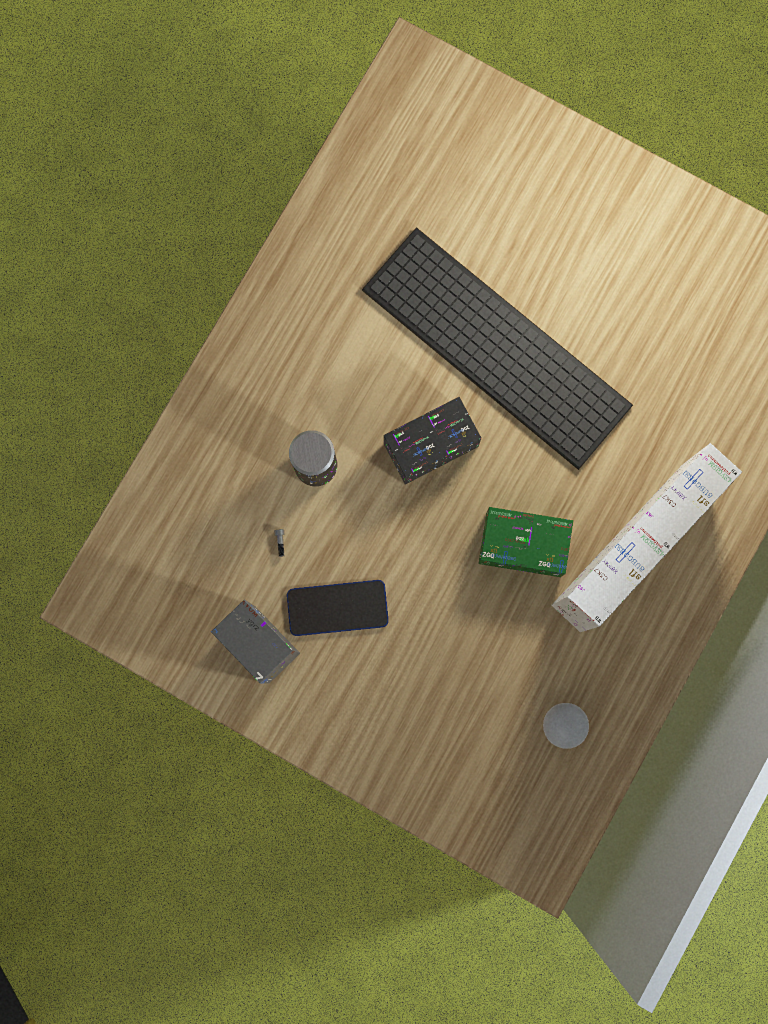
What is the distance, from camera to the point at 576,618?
203.9 cm

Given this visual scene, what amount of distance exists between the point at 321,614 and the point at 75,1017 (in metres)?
1.268

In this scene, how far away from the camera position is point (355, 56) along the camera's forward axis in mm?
3126

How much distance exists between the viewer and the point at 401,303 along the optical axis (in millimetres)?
2175

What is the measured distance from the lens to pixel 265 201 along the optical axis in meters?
3.086

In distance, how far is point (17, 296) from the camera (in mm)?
3063

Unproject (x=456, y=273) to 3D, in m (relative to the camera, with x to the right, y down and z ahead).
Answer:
(0.112, -0.368, 2.180)

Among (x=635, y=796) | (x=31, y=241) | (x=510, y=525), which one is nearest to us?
(x=510, y=525)

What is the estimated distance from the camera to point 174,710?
116.16 inches

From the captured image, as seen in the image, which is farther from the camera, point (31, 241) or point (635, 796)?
point (31, 241)

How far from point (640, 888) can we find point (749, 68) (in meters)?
1.935

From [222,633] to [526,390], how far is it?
59.6 cm

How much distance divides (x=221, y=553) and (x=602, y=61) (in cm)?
161.3

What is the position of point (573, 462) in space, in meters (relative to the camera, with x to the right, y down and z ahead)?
(0.287, -0.075, 2.146)

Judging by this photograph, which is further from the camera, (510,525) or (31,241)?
(31,241)

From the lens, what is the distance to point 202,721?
2.947 metres

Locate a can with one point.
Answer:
(313, 458)

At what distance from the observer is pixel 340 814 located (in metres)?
2.922
